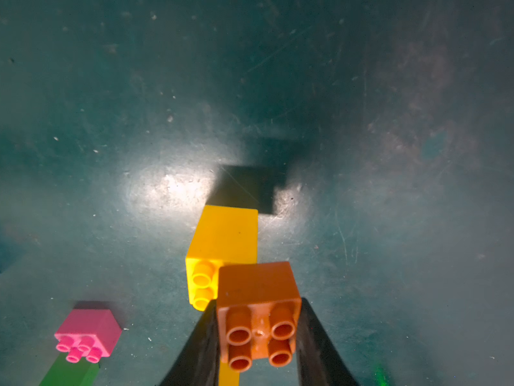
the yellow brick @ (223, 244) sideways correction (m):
0.014 to the left
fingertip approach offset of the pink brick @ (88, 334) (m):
0.038
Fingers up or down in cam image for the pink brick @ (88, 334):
down
